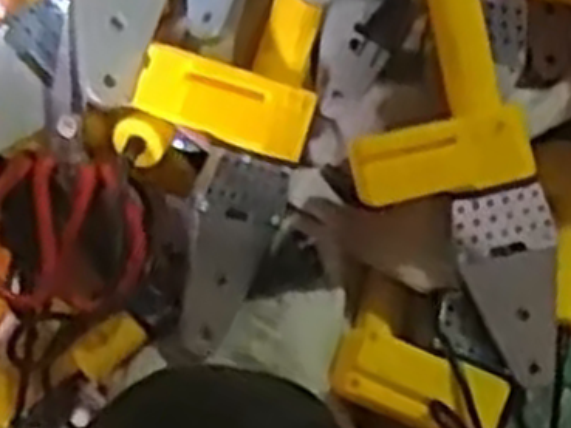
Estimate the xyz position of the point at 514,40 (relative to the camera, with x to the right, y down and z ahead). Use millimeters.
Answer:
(154, -117, 814)

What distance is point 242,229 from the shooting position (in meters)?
0.81

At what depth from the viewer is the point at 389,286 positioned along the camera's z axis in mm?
849

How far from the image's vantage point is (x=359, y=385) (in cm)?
76.6

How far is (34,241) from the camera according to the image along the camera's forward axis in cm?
79.8

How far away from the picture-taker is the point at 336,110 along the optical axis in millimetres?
826

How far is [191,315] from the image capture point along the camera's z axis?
810 millimetres

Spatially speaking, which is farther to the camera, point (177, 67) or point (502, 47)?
point (502, 47)

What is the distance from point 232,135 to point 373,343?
159mm

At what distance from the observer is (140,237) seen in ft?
2.60

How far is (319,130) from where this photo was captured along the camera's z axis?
2.759ft

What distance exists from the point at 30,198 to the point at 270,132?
0.536ft

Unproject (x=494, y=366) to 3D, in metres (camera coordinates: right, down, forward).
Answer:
(0.139, 0.102, 0.805)

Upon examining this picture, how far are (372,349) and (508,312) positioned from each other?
3.95 inches

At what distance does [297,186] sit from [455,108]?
0.12 meters

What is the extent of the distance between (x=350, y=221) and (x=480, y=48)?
160mm

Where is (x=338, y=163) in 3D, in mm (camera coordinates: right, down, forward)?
(37, -35, 848)

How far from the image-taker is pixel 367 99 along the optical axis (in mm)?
840

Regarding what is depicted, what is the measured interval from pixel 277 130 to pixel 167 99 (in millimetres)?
76

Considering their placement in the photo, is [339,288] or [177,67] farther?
[339,288]
